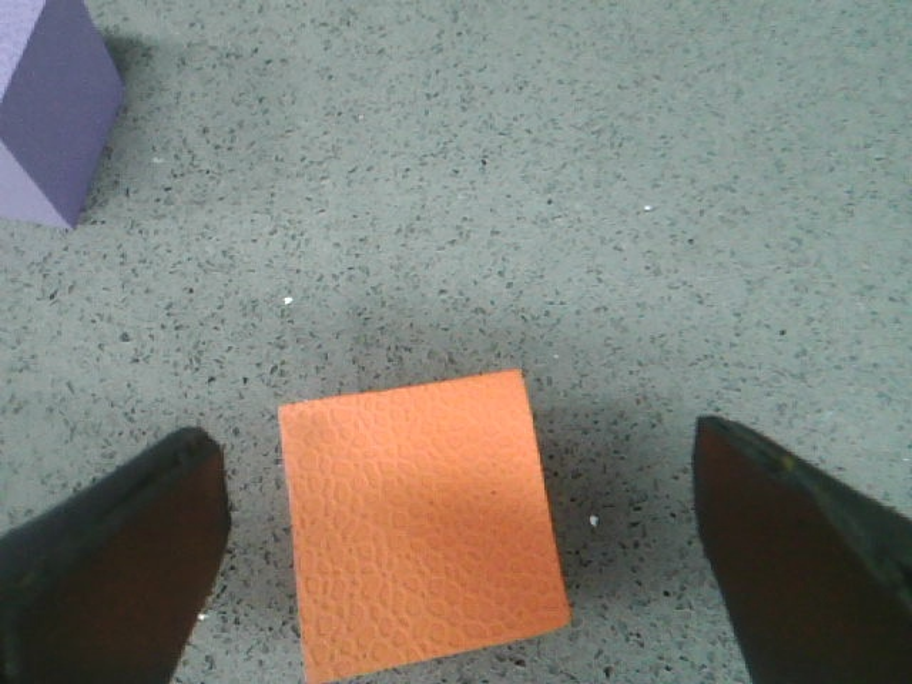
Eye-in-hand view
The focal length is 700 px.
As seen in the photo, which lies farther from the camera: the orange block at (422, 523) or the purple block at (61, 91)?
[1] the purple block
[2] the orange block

[1]

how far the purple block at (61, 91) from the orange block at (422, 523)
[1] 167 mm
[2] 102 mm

[1]

